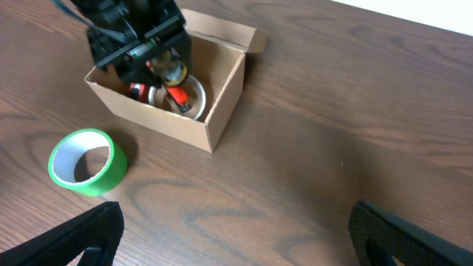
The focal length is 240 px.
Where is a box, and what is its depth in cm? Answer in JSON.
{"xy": [224, 39], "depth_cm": 38.3}
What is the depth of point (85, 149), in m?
0.384
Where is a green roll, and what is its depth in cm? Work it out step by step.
Pixel: (89, 139)
Edge pixels: (62, 139), (111, 189)
Size in the image = sqrt((111 - 62)^2 + (189 - 139)^2) = 70 px
True size: about 10.0 cm
Distance from the camera = focal length * true size / size in the image = 240 * 10.0 / 70 = 34.3 cm
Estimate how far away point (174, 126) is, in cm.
34.8
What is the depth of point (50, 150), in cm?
39.1
